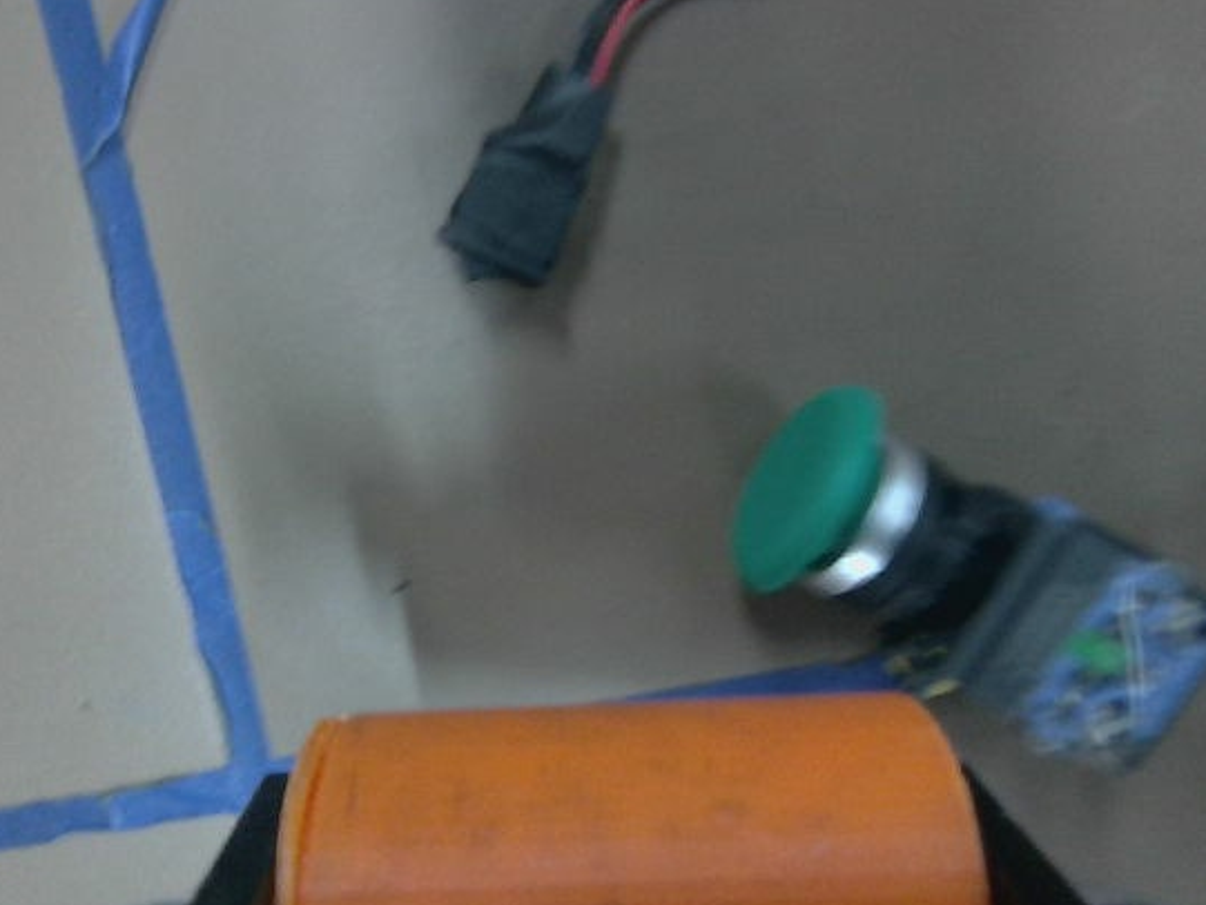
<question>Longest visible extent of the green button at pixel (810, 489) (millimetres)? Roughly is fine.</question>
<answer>39 millimetres</answer>
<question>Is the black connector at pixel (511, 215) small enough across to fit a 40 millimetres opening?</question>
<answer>yes</answer>
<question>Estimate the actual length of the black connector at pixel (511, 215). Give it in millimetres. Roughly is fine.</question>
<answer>38 millimetres</answer>
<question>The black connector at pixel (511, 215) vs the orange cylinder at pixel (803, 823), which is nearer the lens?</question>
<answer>the orange cylinder</answer>
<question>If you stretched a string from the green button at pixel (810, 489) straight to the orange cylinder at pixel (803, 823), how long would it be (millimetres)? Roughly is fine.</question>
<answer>70 millimetres</answer>
